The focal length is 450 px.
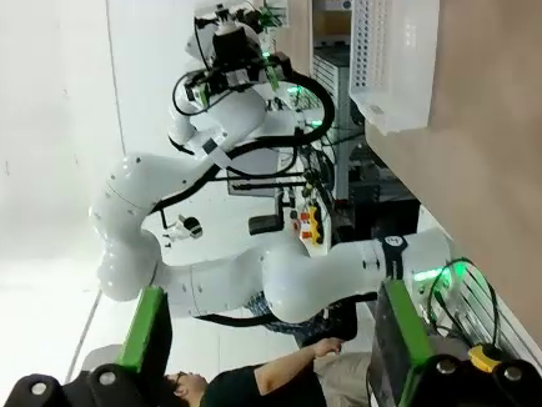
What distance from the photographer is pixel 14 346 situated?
2.867m

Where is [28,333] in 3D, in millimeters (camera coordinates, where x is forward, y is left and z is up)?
(3007, 1830, -1013)

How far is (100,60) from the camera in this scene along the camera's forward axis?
4042mm

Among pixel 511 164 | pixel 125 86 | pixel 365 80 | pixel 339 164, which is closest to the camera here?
pixel 511 164

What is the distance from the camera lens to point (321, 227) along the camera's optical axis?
2.210 m

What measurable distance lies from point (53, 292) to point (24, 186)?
141.3 centimetres

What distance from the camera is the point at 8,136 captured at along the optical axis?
13.161ft

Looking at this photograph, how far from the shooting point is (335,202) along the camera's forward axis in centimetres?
225.9

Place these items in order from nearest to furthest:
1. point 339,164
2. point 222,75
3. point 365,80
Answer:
point 222,75
point 365,80
point 339,164

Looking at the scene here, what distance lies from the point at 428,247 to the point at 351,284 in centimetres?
18.1

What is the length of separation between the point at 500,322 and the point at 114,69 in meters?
4.256

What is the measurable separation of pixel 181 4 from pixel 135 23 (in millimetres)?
488

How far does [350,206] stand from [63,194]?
3.418 metres

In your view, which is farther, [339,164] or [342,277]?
[339,164]

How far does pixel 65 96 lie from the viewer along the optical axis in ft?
13.363

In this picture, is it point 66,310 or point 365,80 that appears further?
point 66,310

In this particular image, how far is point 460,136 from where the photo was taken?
1.901ft

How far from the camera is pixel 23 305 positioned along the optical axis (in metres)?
3.279

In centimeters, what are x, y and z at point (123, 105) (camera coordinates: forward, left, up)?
(436.5, 150.3, 99.0)

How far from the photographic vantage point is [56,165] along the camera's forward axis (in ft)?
14.155

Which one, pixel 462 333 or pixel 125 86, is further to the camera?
pixel 125 86

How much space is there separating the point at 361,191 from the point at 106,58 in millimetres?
3097

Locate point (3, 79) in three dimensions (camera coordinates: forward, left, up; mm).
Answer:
(3771, 2613, 1192)
